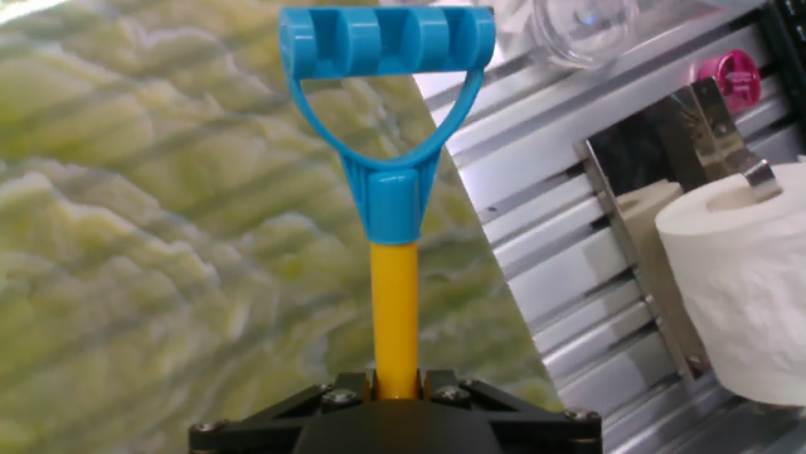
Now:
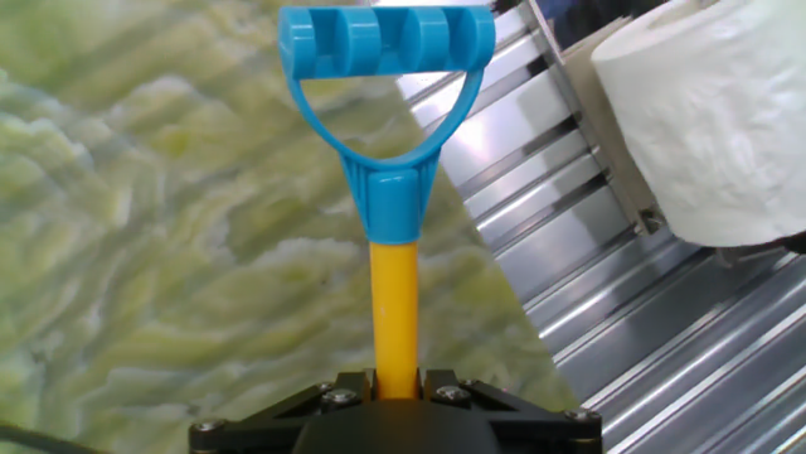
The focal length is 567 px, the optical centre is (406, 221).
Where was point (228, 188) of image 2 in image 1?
[331, 311]
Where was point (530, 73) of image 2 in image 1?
[595, 228]
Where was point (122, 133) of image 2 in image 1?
[248, 257]
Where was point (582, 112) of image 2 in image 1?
[638, 264]
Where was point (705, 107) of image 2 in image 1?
[764, 286]
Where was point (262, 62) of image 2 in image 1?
hidden
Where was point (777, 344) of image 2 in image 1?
out of view
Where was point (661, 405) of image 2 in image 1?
out of view
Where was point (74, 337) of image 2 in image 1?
[176, 442]
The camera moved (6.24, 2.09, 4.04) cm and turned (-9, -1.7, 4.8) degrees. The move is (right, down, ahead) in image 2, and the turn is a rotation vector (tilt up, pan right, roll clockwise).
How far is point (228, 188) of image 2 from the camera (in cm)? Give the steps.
In image 1: (331, 311)
Lens distortion: small
Corrected for the turn = (331, 311) rotated by (9, 1.7, -4.8) degrees = (353, 226)
Parallax in x = 353 − 228 = 125 px
Pixels from centre = 353 − 406 = -53 px
Depth = (focal length × move right − pixels from centre × move ahead) / parallax = (567 × 6.24 − (-53) × 4.04) / 125 = (3538.08 − (-214.12)) / 125 = 3752.2 / 125 = 30.0 cm
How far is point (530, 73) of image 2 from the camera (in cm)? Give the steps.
In image 1: (595, 228)
Lens distortion: small
Corrected for the turn = (595, 228) rotated by (9, 1.7, -4.8) degrees = (613, 121)
Parallax in x = 613 − 530 = 83 px
Pixels from centre = 613 − 406 = 207 px
Depth = (focal length × move right − pixels from centre × move ahead) / parallax = (567 × 6.24 − 207 × 4.04) / 83 = (3538.08 − 836.28) / 83 = 2701.8 / 83 = 32.6 cm
